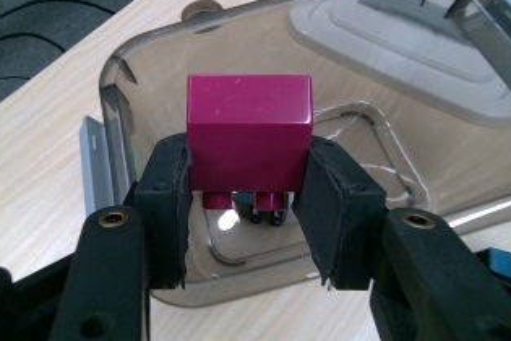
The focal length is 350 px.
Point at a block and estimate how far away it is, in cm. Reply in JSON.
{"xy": [249, 135], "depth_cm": 9.4}
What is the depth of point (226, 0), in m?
0.412
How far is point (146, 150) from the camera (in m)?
0.238
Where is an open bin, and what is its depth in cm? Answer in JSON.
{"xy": [325, 0], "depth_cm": 23.1}
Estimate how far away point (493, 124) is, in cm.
30.8
